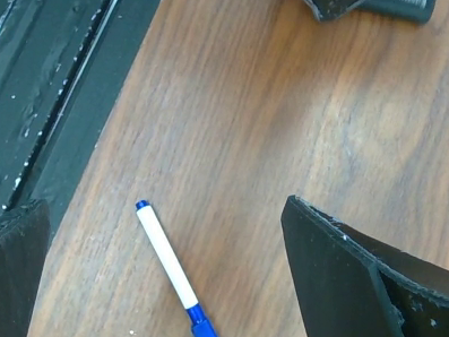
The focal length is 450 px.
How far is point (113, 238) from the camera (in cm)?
28.7
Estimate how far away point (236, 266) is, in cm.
27.7
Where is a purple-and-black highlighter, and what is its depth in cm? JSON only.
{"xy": [404, 1], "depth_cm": 28.5}
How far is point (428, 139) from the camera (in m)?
0.282
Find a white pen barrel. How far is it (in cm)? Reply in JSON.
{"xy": [148, 218], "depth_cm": 28.0}
